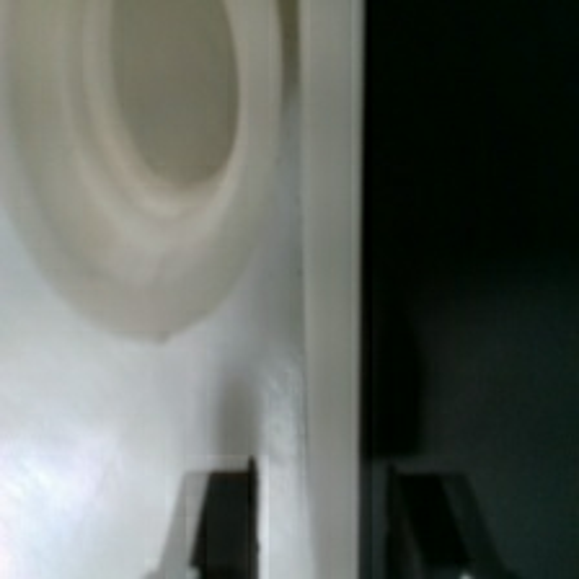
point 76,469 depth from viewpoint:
0.091 m
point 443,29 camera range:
0.074 m
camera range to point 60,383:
0.086 m
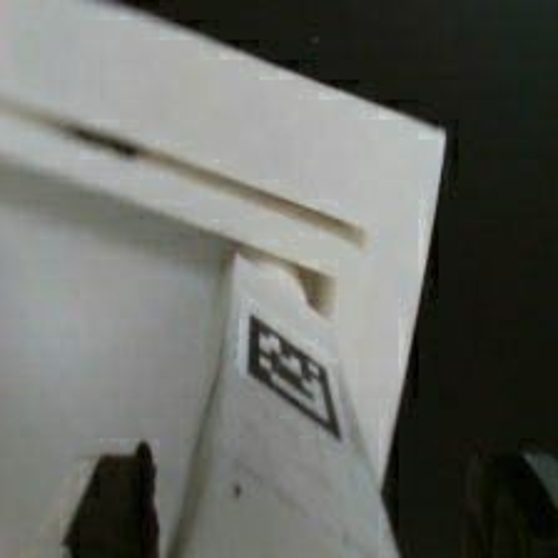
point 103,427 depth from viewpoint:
0.151 m
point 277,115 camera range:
0.116 m
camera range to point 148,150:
0.115 m
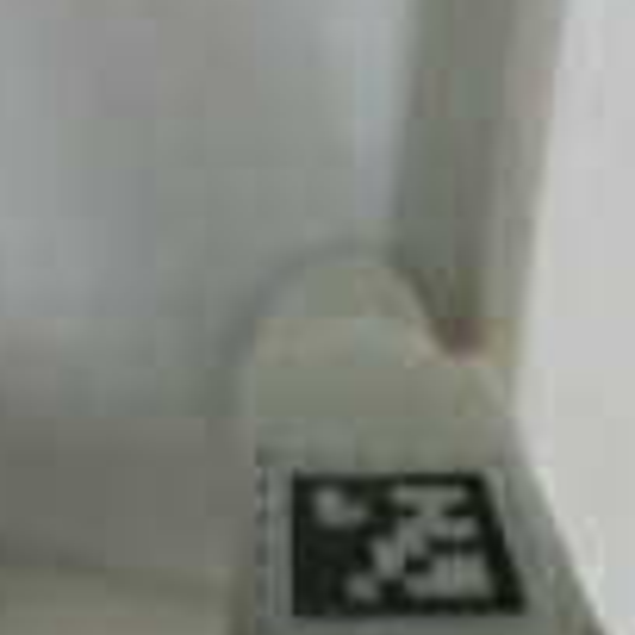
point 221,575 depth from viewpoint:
0.162 m
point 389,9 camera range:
0.153 m
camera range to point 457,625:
0.082 m
